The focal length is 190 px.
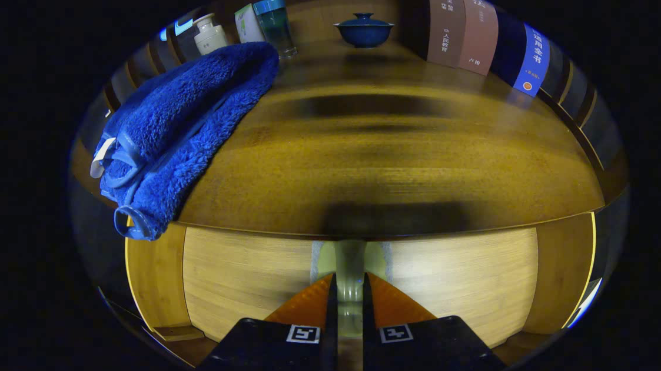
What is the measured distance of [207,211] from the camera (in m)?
0.086

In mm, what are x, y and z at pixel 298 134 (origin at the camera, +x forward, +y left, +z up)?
(99, 17, 31)

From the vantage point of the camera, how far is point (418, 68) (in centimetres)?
12.7

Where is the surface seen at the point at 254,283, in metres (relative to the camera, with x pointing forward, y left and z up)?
(0.179, 0.089, -0.122)

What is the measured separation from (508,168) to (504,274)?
0.569 feet

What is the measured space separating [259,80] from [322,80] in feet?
0.170

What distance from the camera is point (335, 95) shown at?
0.373 feet

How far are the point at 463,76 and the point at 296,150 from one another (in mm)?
170

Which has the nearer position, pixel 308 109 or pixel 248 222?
pixel 248 222

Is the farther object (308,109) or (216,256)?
(216,256)

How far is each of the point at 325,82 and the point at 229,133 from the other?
0.264 feet

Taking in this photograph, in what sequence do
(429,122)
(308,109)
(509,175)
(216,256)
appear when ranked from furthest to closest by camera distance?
(216,256) > (308,109) > (429,122) > (509,175)

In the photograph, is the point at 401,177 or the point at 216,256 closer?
the point at 401,177

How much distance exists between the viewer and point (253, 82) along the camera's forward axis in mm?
122

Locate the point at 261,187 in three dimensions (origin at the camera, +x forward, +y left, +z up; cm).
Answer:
(8.6, 3.2, -0.1)

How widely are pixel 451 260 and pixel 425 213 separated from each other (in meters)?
0.137

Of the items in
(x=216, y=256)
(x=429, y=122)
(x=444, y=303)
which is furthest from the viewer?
(x=216, y=256)

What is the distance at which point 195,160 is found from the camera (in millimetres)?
92

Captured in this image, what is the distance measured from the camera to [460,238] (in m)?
0.157

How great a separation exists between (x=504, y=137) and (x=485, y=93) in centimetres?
6.4

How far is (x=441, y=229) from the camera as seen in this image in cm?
6.3

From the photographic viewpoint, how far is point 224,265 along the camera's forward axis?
19.3cm

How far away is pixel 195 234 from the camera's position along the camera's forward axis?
219 mm
